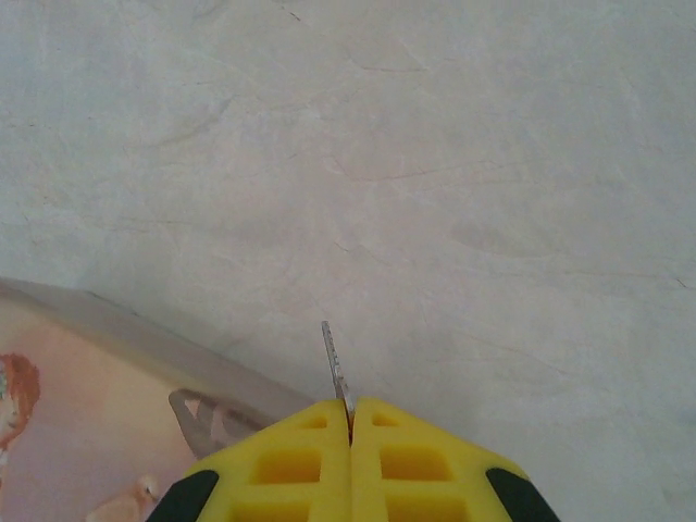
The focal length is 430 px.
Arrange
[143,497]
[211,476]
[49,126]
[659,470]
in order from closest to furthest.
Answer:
[211,476] < [143,497] < [659,470] < [49,126]

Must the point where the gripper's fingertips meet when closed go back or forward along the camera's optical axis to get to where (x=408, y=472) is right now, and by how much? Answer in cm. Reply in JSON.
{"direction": "back", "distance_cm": 1.9}

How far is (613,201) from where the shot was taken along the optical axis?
209 millimetres

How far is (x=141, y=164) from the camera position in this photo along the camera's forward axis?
261 millimetres

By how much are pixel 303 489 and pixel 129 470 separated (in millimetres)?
104

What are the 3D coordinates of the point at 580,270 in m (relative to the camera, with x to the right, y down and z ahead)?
(0.115, 0.004, 0.205)

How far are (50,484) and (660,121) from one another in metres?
0.303

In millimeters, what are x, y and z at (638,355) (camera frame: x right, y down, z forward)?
(135, 42, 194)

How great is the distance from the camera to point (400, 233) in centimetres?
22.4

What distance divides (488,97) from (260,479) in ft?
0.737

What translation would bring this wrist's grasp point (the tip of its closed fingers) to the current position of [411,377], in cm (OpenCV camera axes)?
(3.2, 2.1, 11.6)

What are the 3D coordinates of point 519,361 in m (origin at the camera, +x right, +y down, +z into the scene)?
(0.084, 0.047, 0.202)

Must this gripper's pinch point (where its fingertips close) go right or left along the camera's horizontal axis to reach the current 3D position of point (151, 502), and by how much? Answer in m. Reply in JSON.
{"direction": "left", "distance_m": 0.061}

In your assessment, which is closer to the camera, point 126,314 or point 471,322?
point 471,322

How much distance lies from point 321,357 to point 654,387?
15.4 cm

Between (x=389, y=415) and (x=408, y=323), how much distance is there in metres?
0.134

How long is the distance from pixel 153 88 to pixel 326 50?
0.114 metres

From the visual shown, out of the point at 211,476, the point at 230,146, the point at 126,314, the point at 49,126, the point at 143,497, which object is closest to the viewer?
the point at 211,476

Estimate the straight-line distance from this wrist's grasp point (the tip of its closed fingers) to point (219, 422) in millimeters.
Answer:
59

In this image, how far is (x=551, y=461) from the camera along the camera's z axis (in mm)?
191

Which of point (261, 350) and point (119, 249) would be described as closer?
point (261, 350)

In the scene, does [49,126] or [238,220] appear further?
[49,126]

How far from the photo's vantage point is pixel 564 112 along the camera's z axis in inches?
8.73

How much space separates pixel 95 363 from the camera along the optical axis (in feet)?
0.475

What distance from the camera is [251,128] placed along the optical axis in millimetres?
253

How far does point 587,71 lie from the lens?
0.736ft

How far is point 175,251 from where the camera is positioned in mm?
245
